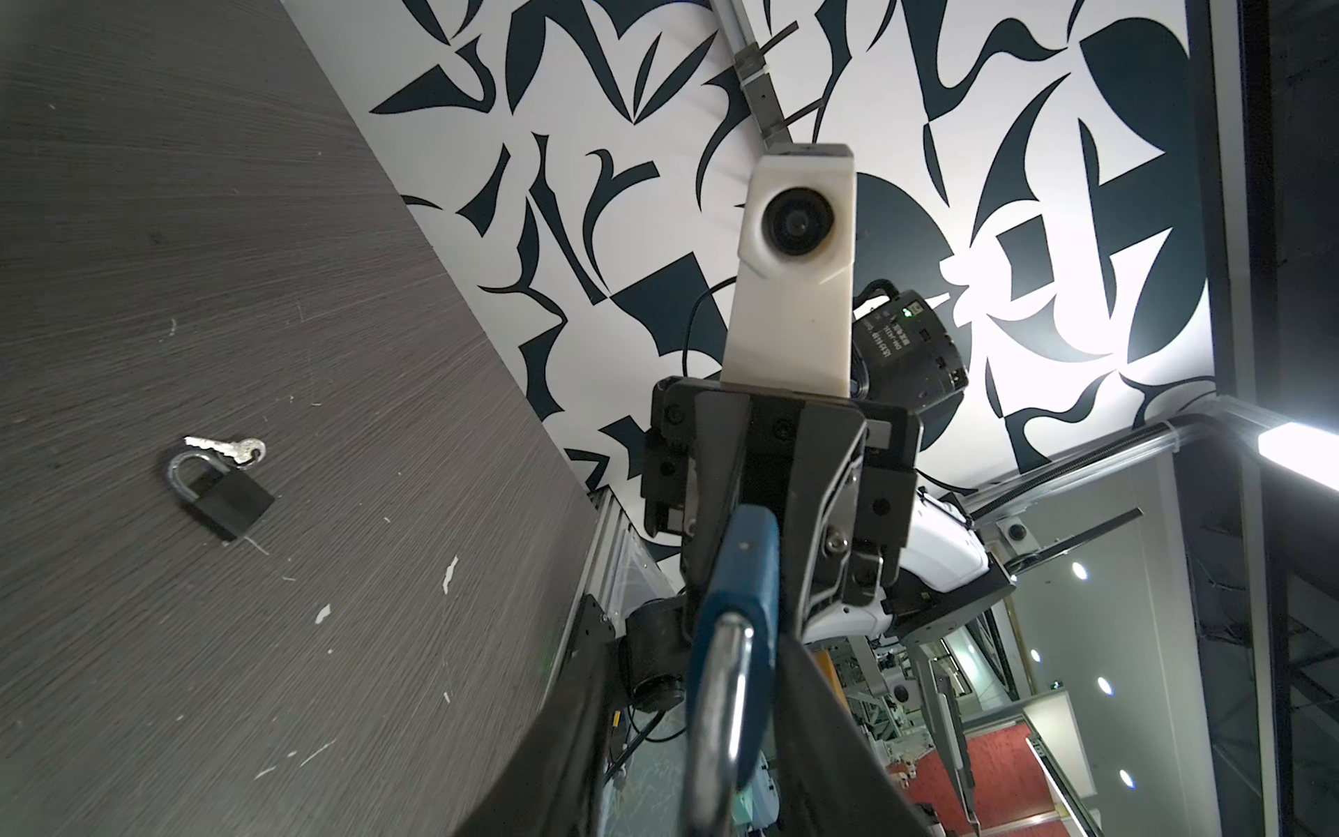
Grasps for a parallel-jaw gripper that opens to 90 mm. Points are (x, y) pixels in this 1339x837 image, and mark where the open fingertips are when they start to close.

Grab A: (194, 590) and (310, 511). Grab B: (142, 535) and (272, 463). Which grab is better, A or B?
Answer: B

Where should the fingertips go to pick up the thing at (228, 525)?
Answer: [[167, 526], [254, 463]]

